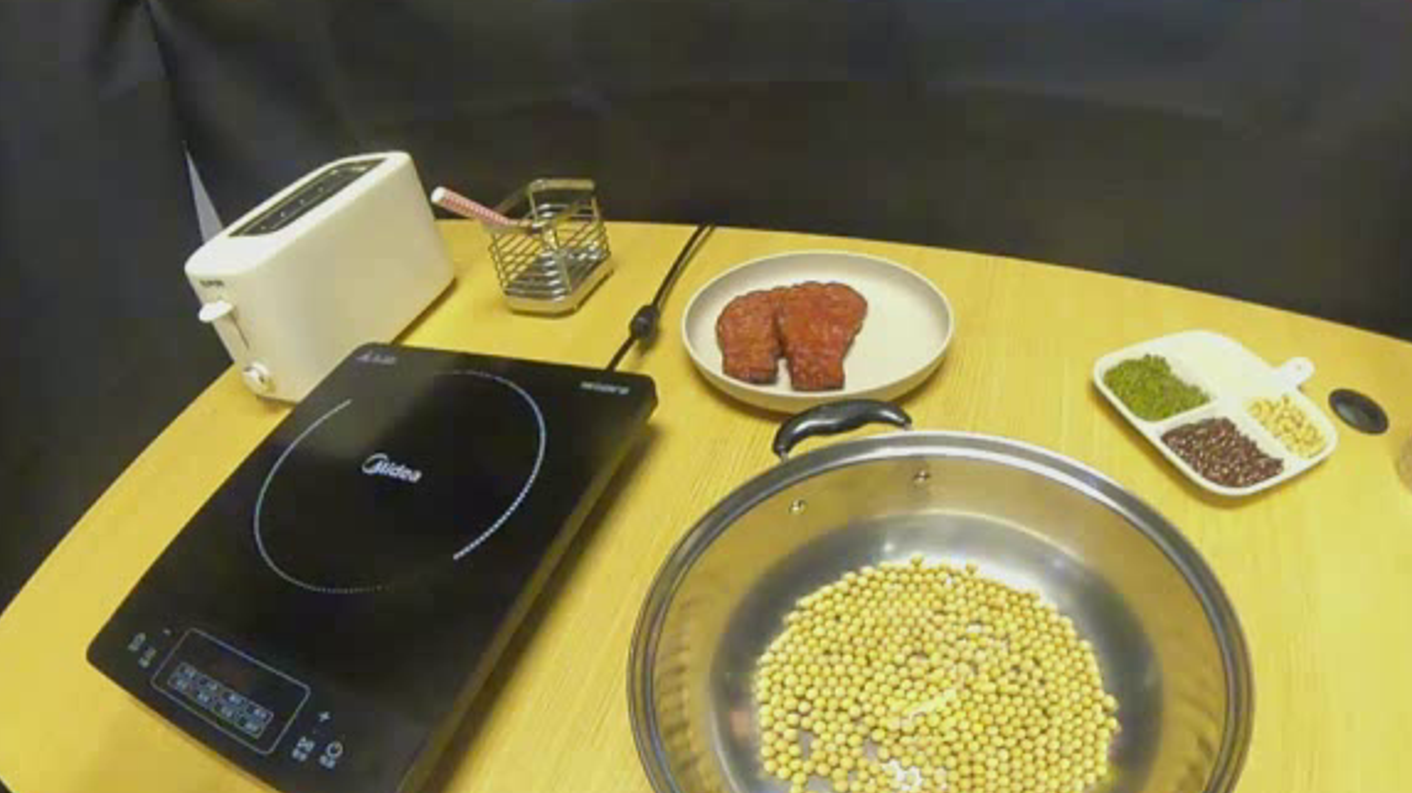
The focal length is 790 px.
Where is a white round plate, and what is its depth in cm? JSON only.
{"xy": [898, 343], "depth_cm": 59.3}
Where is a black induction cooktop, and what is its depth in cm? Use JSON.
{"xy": [306, 634], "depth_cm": 37.5}
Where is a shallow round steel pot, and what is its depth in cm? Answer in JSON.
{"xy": [964, 498], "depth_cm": 41.5}
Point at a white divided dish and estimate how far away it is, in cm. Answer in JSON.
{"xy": [1206, 355], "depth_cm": 52.9}
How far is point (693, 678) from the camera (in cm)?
34.8
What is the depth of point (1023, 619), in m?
0.389
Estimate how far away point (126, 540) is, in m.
0.518
